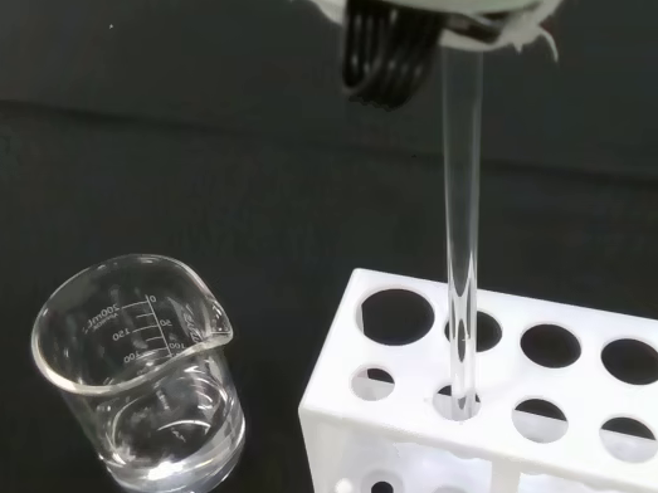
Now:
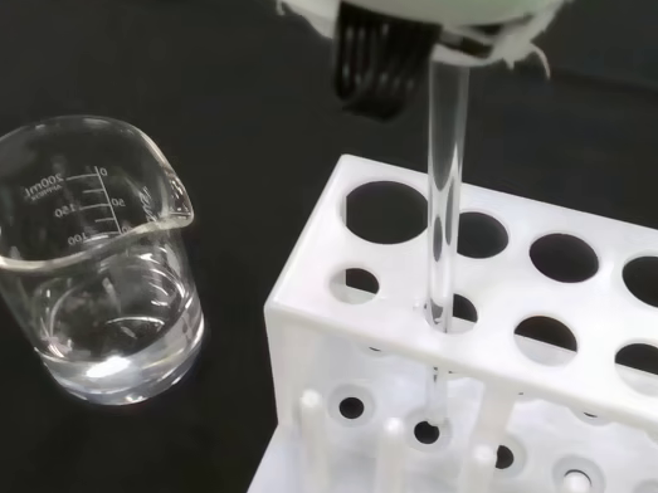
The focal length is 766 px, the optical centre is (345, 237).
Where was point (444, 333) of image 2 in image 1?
[454, 421]
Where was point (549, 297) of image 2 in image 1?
[539, 381]
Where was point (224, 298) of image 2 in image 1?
[260, 398]
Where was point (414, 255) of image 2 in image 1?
[423, 354]
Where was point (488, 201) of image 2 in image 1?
[484, 301]
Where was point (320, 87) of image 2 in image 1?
[331, 197]
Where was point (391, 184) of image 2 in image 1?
[399, 291]
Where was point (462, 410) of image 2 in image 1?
[481, 486]
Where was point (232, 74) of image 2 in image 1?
[253, 192]
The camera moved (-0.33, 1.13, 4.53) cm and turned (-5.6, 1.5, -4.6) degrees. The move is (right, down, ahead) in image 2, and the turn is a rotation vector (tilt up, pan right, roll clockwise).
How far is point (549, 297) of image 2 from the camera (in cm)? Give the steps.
Same point in image 1: (539, 381)
Lens distortion: small
Corrected for the turn = (539, 381) rotated by (5.6, -1.5, 4.6) degrees = (506, 318)
Shift in x = 506 - 549 = -43 px
Pixels from centre = 506 - 345 = 161 px
Depth = (focal length · move right - pixels from centre · move ahead) / shift = (766 · (-0.33) - 161 · 4.53) / (-43) = (-252.78 - 729.33) / (-43) = -982.11 / (-43) = 22.8 cm
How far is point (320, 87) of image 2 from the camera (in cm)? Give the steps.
Same point in image 1: (331, 197)
Lens distortion: small
Corrected for the turn = (331, 197) rotated by (5.6, -1.5, 4.6) degrees = (317, 119)
Shift in y = 119 - 87 = 32 px
Pixels from centre = 119 - 237 = -118 px
Depth = (focal length · move down - pixels from centre · move ahead) / shift = (766 · 1.13 - (-118) · 4.53) / 32 = (865.58 - (-534.54)) / 32 = 1400.12 / 32 = 43.8 cm
